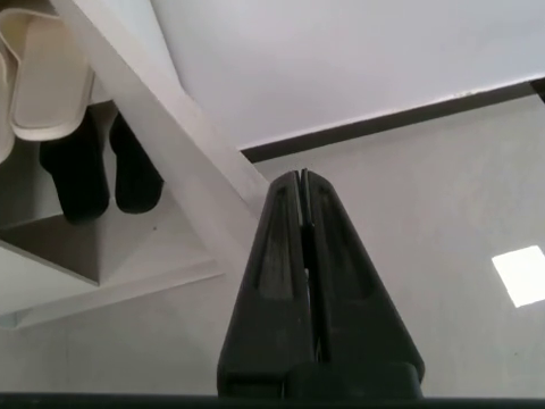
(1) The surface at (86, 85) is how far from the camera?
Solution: 43.1 centimetres
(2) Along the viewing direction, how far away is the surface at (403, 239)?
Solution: 98.1 centimetres
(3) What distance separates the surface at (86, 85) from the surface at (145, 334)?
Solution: 70.9 centimetres
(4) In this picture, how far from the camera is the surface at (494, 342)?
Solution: 87.2 centimetres
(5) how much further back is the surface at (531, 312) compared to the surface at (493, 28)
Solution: 18.4 centimetres
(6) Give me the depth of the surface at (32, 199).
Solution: 68.7 centimetres
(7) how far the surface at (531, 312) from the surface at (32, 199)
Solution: 112.3 centimetres
